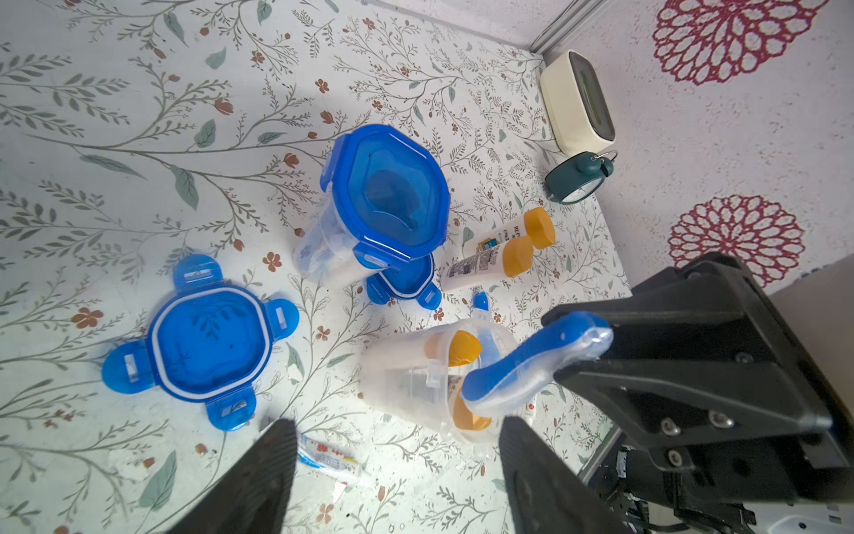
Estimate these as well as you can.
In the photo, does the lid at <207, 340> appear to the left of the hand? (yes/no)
yes

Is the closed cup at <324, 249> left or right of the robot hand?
I'd say left.

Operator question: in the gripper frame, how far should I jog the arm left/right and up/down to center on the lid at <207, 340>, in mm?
It's 157 mm left and 69 mm down in the gripper's frame.

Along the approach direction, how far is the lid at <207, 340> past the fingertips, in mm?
Roughly 123 mm ahead of the tips.

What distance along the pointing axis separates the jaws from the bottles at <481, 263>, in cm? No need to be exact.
23 cm from the fingertips.

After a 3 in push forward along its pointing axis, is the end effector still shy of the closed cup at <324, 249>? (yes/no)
yes

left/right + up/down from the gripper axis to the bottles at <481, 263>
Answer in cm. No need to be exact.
It's 8 cm right and 6 cm down.

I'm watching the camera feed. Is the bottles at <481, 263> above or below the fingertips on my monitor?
In the photo, the bottles at <481, 263> is above the fingertips.

